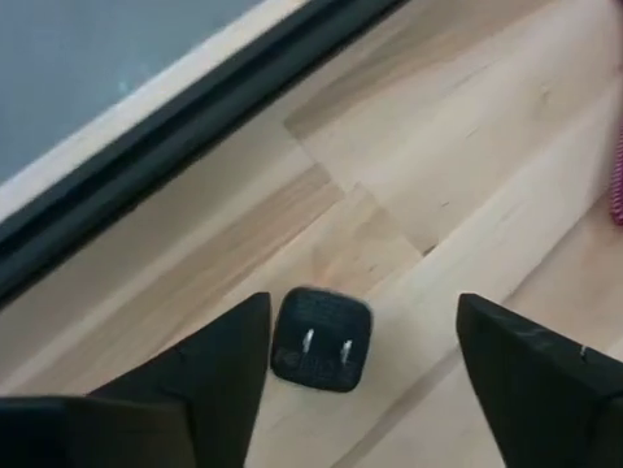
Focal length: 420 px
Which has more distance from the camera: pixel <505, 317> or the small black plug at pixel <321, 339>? small black plug at pixel <321, 339>
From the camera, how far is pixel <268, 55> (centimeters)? 17.8
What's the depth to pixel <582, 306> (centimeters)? 18.5
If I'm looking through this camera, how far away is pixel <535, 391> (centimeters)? 7.1
